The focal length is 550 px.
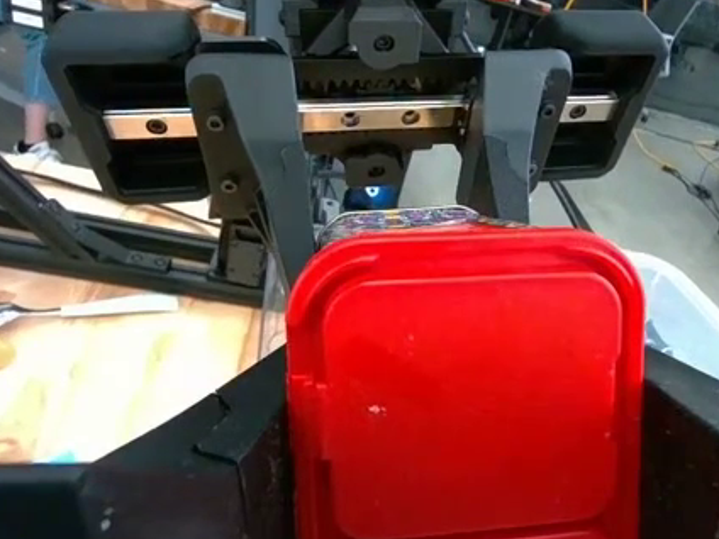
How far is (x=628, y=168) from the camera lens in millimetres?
3863

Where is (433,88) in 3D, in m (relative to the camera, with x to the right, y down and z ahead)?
(0.025, -0.061, 0.184)

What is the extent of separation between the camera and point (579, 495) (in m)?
0.074

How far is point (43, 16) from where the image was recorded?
1418 millimetres

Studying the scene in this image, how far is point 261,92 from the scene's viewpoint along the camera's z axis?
0.496 feet

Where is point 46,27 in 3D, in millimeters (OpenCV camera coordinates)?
(-779, -606, 1434)

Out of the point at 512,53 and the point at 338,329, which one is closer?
the point at 338,329

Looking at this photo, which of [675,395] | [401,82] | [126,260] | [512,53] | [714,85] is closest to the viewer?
[675,395]

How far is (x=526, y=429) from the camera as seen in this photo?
0.241 feet

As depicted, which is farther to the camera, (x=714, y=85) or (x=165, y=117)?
(x=714, y=85)

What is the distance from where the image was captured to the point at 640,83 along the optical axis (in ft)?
0.594

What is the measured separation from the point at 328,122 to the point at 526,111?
0.212ft

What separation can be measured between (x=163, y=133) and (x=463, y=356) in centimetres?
13.9

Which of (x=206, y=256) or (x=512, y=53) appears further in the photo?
(x=206, y=256)

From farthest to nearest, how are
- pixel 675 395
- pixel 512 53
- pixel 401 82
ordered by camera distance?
pixel 401 82 → pixel 512 53 → pixel 675 395

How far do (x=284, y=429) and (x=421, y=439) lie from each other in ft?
0.060

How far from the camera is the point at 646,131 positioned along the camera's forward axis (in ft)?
14.792

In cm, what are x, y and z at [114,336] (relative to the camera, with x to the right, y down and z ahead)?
(-19.5, 5.3, 46.2)

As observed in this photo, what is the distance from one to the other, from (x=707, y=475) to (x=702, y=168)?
4824 mm

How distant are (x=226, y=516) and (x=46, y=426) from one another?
388mm

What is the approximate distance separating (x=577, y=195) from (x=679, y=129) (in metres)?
2.230

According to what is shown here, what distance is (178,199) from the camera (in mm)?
195

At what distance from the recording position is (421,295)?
0.234 ft
